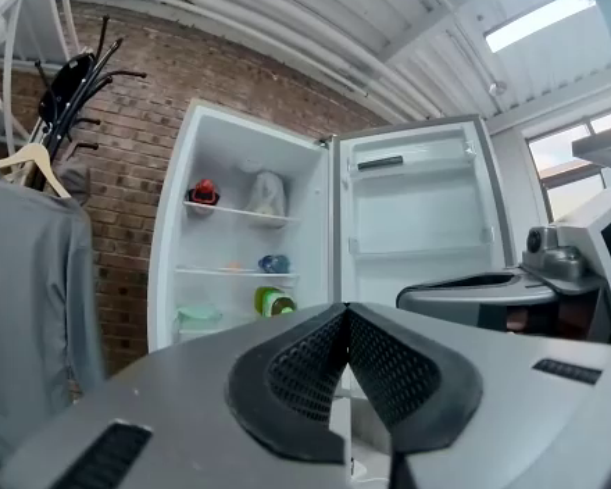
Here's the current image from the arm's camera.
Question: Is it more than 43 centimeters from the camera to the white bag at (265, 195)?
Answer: yep

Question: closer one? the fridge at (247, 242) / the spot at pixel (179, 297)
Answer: the spot at pixel (179, 297)

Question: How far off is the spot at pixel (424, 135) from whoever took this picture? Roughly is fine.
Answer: ~49 centimeters

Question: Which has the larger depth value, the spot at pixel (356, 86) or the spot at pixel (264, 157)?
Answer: the spot at pixel (356, 86)

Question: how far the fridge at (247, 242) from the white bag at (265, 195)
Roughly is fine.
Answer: ~25 centimeters

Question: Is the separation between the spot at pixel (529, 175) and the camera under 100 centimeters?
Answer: nope

